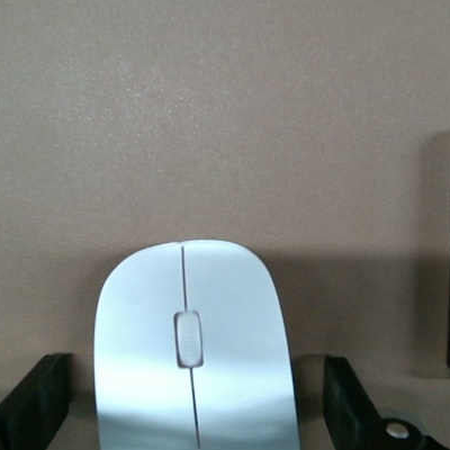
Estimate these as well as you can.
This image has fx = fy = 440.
[request] which way in the cam pic up or down so the jaws face the mouse near (x=195, y=361)
[reply] up
